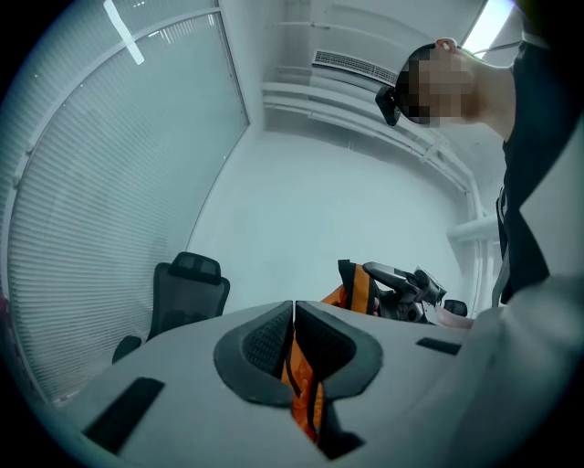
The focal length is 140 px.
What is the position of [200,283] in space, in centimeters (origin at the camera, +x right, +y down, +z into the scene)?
(-67.0, 36.9, 84.9)

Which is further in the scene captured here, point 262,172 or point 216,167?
point 262,172

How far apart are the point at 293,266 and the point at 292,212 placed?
520mm

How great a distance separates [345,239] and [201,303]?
131.4 centimetres

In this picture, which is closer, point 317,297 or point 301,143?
point 317,297

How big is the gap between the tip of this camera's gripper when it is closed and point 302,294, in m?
1.152

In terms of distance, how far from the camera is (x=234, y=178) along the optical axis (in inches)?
54.55

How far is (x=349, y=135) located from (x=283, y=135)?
3.072 ft

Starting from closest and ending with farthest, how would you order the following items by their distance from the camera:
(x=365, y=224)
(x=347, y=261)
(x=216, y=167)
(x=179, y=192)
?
1. (x=347, y=261)
2. (x=179, y=192)
3. (x=216, y=167)
4. (x=365, y=224)

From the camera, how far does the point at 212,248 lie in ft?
4.056

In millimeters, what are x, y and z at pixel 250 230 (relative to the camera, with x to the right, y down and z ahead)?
(-413, -18, 1290)

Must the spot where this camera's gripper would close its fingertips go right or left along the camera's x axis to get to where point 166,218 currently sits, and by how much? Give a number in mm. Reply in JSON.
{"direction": "left", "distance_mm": 859}

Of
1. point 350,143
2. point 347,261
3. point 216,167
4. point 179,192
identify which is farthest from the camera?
point 350,143

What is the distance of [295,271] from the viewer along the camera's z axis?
47.37 inches

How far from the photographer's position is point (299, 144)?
1582mm

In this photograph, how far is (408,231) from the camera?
52.62 inches

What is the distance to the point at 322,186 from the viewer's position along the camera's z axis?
4.699 feet

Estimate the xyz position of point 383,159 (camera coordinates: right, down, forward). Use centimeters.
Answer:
(125.4, -101.8, 158.1)

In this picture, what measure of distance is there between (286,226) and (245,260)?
1.660 ft

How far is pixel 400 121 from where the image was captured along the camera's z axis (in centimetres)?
105.6

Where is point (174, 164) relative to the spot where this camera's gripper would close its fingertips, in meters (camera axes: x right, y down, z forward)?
(-0.764, -0.486, 0.554)

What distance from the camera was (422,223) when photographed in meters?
1.375

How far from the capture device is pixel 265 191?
55.06 inches

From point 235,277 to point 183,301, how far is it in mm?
510

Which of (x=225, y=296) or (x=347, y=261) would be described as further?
(x=225, y=296)

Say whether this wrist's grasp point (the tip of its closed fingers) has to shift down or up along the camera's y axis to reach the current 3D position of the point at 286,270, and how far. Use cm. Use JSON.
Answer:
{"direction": "down", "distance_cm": 28.1}

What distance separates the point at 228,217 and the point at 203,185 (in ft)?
1.339
